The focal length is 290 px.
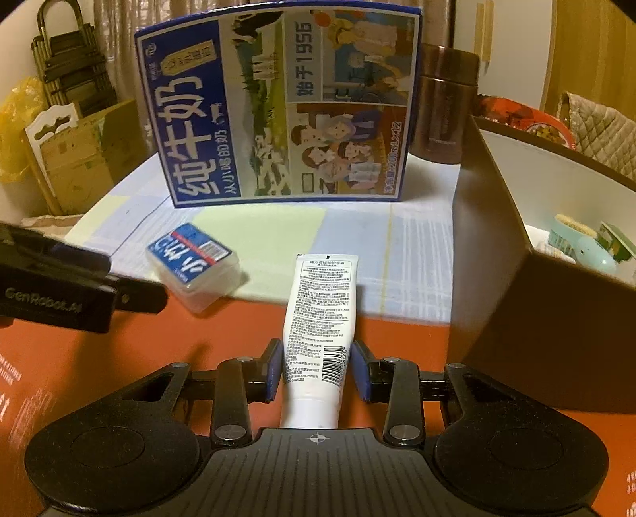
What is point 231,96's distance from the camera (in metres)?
0.24

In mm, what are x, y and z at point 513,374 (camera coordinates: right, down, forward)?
(114, 57, 138)

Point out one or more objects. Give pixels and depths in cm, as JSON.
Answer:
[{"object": "brown flask", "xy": [445, 103], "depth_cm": 36.6}, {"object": "white tube", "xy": [318, 318], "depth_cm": 15.4}, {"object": "brown storage box", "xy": [537, 338], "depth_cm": 11.4}, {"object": "tall blue milk carton case", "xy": [278, 107], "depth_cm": 25.5}]

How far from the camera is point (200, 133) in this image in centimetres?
27.0

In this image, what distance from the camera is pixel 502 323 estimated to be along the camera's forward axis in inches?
4.65

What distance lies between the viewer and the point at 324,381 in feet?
0.43

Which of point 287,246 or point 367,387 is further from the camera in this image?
point 287,246

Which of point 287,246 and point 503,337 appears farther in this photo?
point 287,246

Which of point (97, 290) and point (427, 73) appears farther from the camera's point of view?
point (427, 73)

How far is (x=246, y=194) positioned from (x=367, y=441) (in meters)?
0.31

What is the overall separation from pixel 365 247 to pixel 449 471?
0.24m

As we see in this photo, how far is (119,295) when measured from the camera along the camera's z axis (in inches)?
4.91

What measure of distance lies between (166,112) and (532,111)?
0.53 m

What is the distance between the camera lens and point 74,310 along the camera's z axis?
0.11m

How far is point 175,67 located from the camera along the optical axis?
21.3 centimetres

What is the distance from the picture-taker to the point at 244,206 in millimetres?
333

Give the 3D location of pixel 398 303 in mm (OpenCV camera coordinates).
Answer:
(65, 22, 230)

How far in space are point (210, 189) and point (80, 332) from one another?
21.1 cm
